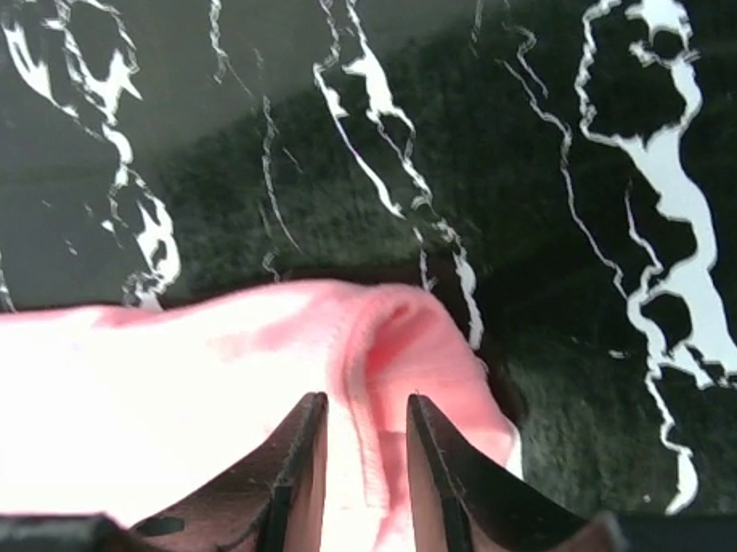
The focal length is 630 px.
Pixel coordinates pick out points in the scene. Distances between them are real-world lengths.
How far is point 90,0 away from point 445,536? 189 millimeters.
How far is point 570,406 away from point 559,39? 87 millimeters.
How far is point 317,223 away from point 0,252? 145 millimeters.
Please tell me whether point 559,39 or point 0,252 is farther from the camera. Point 0,252.
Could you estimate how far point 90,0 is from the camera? 194 millimeters.
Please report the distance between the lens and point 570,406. 157 millimeters.
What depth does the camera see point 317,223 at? 177 millimeters.
